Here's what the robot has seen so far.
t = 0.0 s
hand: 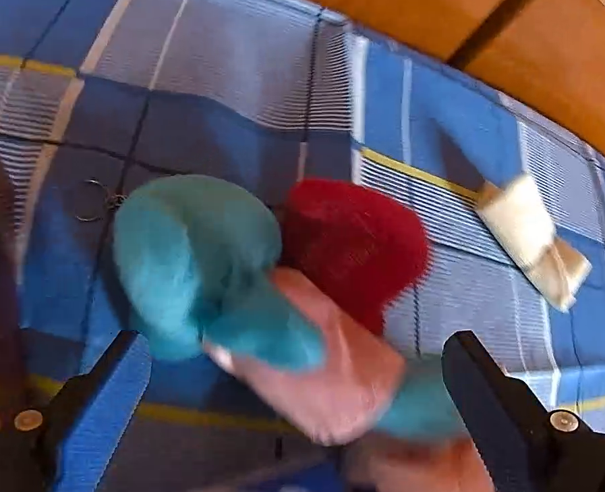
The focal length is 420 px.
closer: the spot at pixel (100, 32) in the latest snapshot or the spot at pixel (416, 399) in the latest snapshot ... spot at pixel (416, 399) in the latest snapshot
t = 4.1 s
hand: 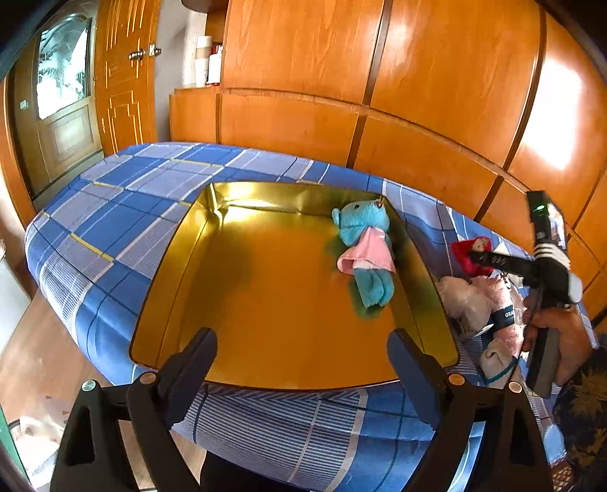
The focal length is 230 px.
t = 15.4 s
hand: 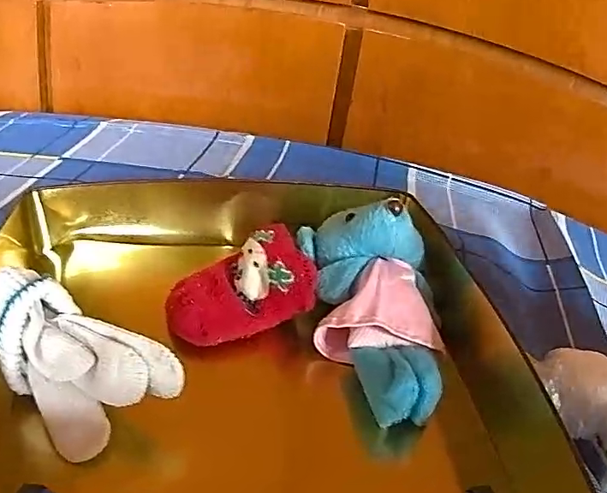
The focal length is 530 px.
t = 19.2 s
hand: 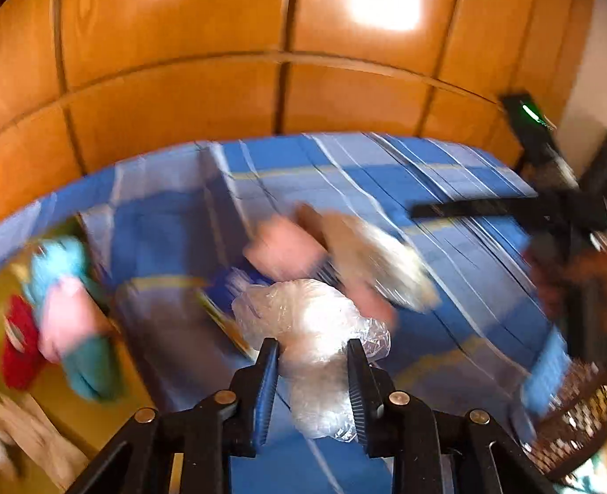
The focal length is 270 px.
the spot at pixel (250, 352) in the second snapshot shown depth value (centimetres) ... 20
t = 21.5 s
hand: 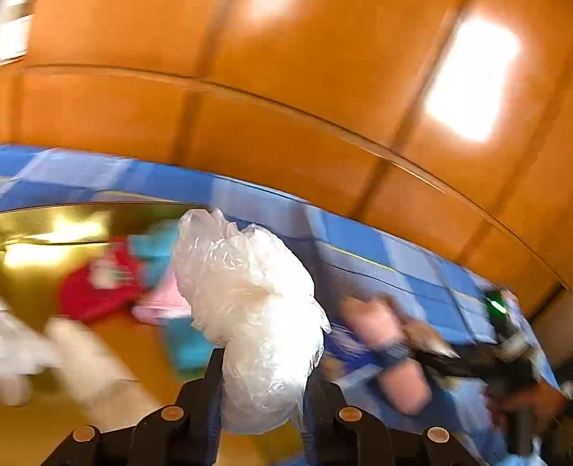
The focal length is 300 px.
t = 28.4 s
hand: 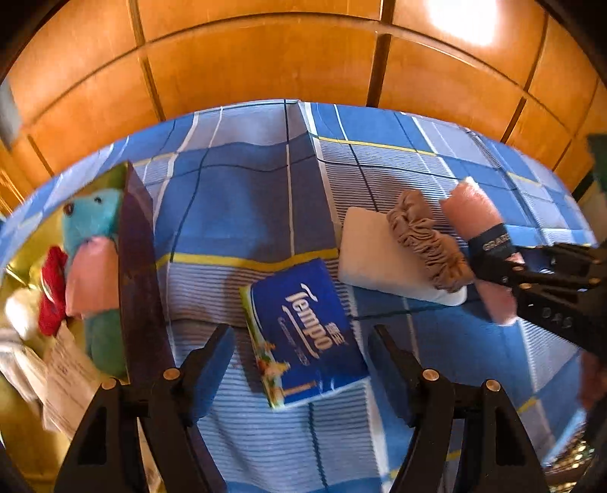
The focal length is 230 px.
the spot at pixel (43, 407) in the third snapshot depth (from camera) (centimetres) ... 22
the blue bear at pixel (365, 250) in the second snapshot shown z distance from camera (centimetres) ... 26
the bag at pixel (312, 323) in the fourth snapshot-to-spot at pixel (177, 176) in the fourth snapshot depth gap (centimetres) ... 23
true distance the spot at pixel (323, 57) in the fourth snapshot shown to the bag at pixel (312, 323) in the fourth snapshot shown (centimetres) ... 49
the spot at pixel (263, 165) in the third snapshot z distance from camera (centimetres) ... 51
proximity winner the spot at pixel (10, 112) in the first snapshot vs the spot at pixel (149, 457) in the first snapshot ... spot at pixel (149, 457) in the first snapshot
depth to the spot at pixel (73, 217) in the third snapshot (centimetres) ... 35
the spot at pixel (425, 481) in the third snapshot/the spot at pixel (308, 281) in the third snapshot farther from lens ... spot at pixel (308, 281) in the third snapshot
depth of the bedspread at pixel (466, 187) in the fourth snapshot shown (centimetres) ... 47
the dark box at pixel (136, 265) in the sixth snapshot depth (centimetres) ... 12
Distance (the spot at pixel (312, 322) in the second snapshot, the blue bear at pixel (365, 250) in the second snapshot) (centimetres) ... 10
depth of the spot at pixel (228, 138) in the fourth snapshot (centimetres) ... 47
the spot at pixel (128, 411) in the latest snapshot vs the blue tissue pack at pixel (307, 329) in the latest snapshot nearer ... spot at pixel (128, 411) in the latest snapshot
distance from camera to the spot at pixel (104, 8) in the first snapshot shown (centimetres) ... 21
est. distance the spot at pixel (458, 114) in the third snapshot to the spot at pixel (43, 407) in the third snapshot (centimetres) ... 50
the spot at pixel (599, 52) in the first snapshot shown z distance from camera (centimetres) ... 32
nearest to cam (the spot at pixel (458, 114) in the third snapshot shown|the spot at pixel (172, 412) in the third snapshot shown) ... spot at pixel (172, 412) in the third snapshot shown
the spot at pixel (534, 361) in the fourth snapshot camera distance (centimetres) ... 20
